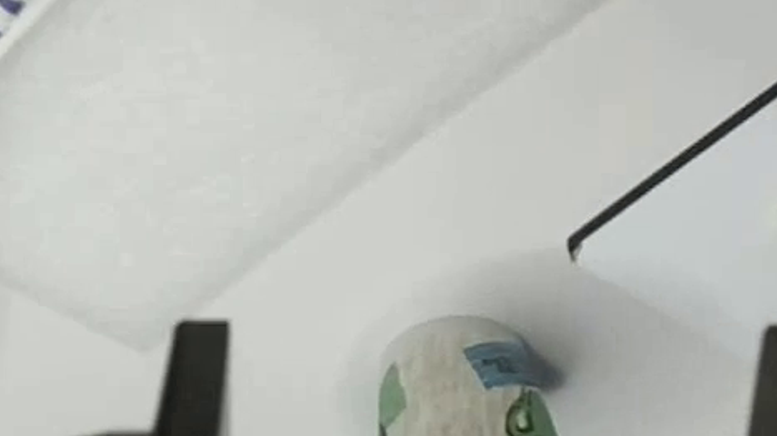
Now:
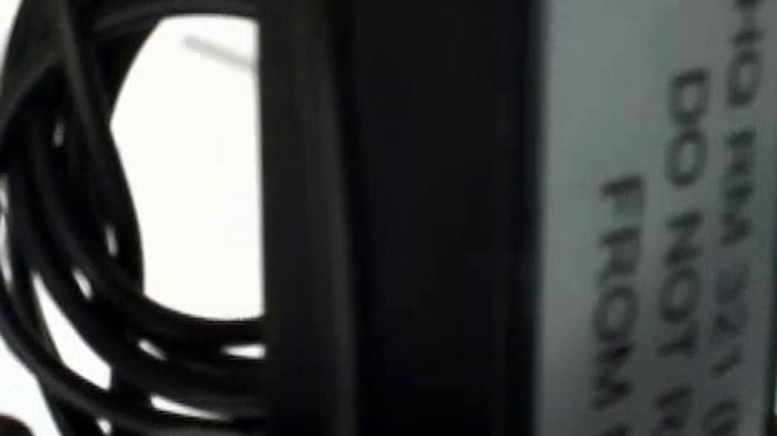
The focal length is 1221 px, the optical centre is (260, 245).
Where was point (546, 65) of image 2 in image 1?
out of view
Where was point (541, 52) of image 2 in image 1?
moved
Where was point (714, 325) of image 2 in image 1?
moved
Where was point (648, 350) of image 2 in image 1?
moved
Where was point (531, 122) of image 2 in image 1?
moved
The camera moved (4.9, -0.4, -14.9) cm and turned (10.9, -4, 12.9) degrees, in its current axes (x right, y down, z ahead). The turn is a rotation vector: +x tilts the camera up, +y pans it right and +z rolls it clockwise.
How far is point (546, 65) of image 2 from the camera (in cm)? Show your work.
In image 1: out of view, so can't triangulate
Depth by eye ≈ 9.4 cm
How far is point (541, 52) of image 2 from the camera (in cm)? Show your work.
In image 1: it moved, so can't triangulate
Depth by eye ≈ 9.4 cm
